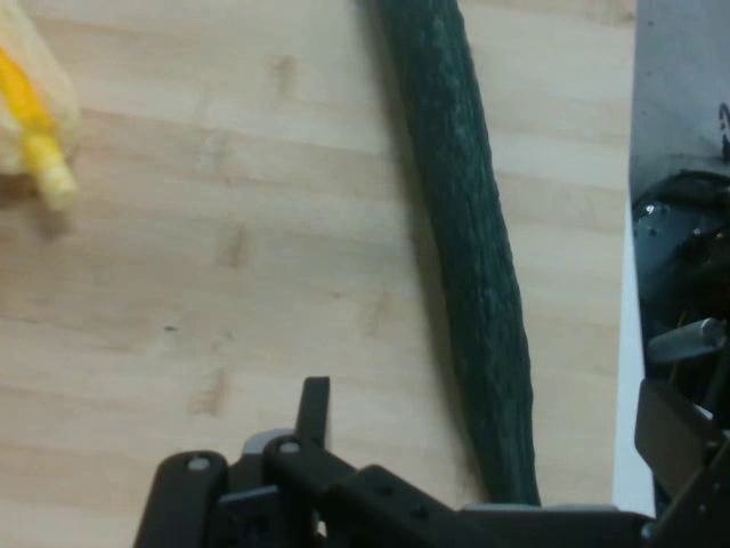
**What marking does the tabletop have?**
Light wood grain

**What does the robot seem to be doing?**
Reaching for a vegetable

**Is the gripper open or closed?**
The gripper is open, with its fingers spread apart.

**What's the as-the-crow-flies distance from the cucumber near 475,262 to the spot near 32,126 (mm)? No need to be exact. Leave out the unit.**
204

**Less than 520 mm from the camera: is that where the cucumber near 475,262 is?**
Yes.

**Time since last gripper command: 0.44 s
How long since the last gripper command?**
0.44 s

